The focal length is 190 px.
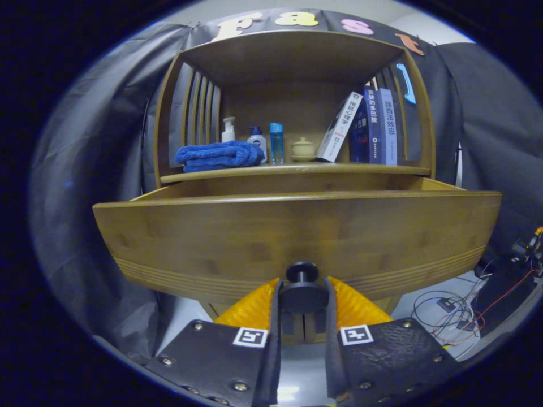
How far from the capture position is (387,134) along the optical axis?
14.68 inches

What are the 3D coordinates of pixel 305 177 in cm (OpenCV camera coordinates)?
(6.5, -5.7, 34.9)

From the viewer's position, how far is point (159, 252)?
0.182 metres

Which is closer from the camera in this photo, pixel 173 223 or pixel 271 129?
pixel 173 223

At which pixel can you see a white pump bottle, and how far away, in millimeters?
(228, 130), 545 millimeters

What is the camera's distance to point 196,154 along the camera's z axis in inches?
13.76

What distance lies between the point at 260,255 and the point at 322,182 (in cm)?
23.6

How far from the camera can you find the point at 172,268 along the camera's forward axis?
18.7 cm

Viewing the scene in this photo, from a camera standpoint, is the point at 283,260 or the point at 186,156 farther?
the point at 186,156

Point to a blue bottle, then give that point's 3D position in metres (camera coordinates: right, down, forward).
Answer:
(276, 143), at (0.009, -0.206, 0.528)

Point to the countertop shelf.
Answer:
(294, 56)

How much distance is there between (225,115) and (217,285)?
2.103 ft

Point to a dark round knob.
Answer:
[302, 282]

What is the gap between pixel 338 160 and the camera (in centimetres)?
59.4

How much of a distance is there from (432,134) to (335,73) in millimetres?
421

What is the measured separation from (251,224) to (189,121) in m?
0.426

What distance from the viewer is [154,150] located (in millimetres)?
296

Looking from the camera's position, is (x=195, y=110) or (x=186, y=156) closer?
(x=186, y=156)

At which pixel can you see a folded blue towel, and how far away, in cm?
(219,155), 35.0 cm

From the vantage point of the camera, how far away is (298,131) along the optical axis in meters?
0.598

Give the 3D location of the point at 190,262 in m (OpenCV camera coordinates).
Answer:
(-0.092, 0.072, 0.181)

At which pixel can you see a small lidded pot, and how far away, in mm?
[303,148], 505 mm

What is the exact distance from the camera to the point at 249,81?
20.93 inches
